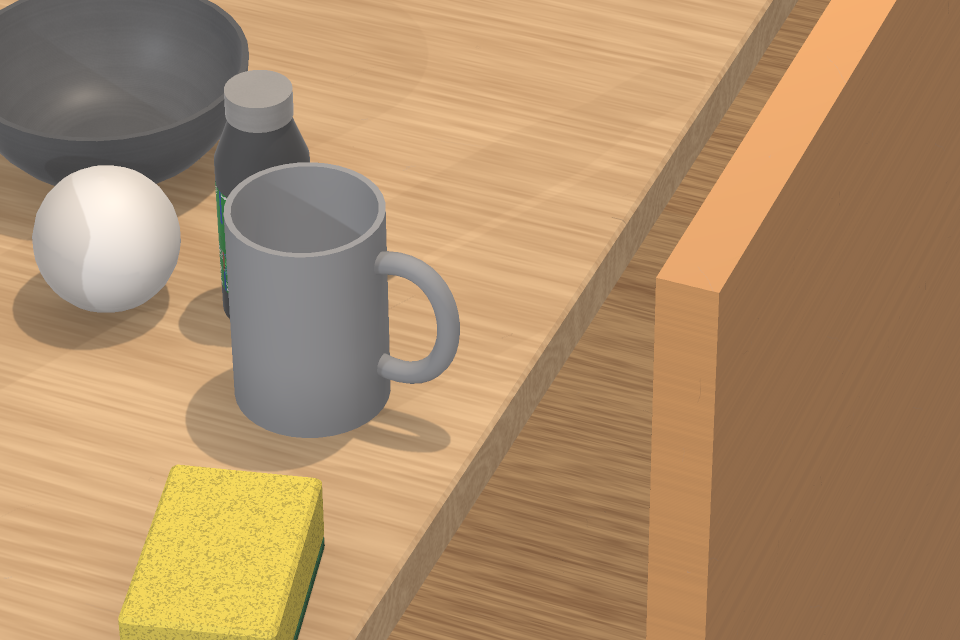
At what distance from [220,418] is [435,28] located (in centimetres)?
32.4

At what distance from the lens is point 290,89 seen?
160.7 cm

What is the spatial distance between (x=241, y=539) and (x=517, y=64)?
419mm

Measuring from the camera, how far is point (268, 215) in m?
1.60

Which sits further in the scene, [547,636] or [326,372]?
[547,636]

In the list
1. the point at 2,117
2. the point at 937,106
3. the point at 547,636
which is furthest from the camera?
the point at 547,636

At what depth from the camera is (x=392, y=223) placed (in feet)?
5.67

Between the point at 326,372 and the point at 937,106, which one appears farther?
the point at 326,372

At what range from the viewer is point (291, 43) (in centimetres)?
185.0

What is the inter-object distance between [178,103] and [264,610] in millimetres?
403

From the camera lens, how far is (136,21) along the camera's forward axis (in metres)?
1.80

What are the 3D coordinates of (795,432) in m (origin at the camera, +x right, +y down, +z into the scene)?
(0.105, 0.038, 1.228)

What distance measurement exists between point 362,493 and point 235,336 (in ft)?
0.29

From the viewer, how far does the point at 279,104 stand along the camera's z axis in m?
1.60

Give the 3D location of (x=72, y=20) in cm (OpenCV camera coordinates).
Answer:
(-19.9, -14.6, 179.6)

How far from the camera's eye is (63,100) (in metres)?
1.79

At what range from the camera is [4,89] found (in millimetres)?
1775
